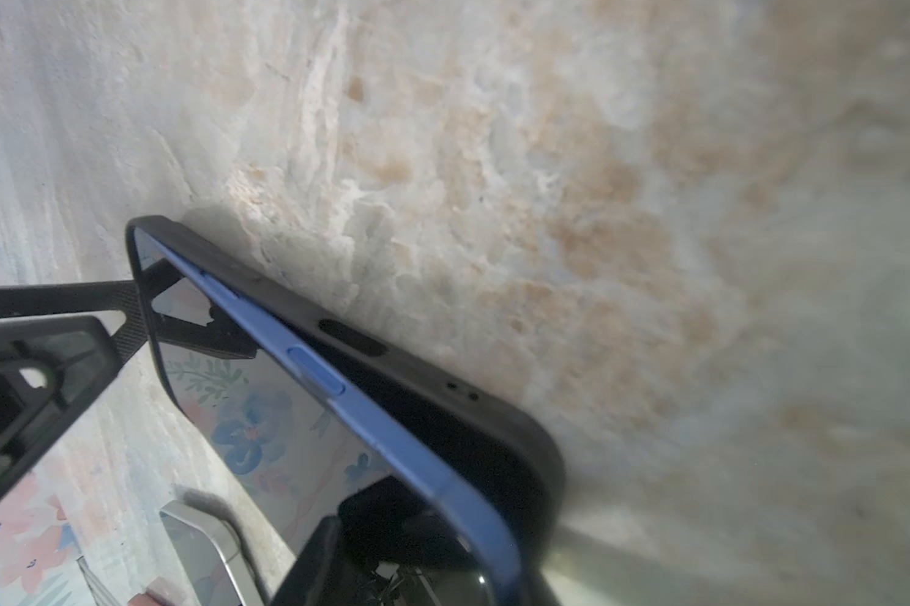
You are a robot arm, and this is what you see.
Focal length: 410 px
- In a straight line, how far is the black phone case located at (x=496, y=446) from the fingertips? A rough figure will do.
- 0.03 m
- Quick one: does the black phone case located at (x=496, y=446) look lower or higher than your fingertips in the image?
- higher
